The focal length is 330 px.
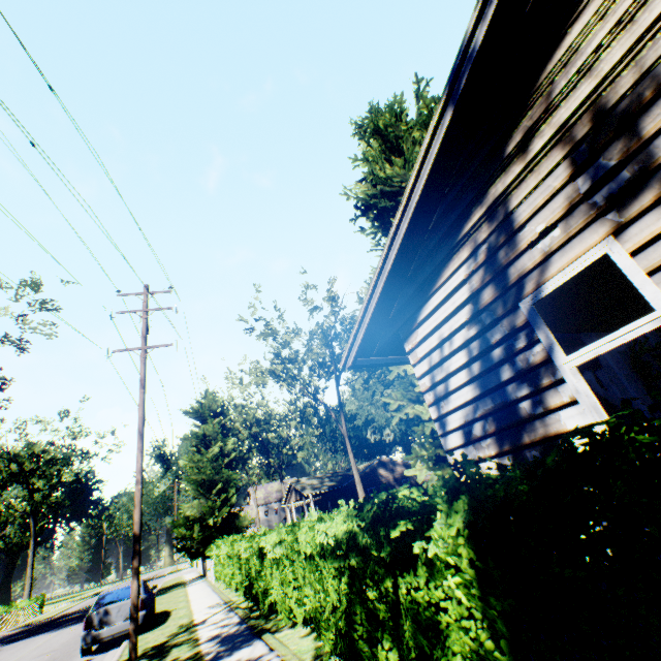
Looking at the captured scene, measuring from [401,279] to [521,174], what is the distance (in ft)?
7.37

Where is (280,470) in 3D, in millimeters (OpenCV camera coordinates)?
(-8364, 23368, 55188)

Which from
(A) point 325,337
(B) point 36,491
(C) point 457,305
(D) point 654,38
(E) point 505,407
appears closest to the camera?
(D) point 654,38

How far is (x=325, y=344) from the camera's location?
32625mm

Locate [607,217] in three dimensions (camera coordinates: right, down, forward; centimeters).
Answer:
(249, -102, 297)

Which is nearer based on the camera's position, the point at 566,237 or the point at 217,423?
the point at 566,237

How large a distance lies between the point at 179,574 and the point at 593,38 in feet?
170

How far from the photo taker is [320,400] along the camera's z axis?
35812mm

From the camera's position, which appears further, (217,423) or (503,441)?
(217,423)

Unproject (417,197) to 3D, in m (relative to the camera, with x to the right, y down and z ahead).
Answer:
(1.19, -1.81, 4.50)

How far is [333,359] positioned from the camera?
3155 cm

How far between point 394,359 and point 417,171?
3.62 m

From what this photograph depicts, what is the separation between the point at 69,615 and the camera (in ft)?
86.7

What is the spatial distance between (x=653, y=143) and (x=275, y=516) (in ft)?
258

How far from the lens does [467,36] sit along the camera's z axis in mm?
3602

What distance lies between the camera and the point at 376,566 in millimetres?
3729

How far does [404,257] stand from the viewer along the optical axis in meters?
5.26

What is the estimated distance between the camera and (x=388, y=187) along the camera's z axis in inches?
552

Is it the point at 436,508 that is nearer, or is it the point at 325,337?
the point at 436,508

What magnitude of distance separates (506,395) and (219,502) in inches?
1218

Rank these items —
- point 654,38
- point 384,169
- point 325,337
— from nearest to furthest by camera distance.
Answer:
point 654,38 < point 384,169 < point 325,337

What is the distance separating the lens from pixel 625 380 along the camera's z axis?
718 cm

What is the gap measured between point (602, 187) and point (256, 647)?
9482 mm
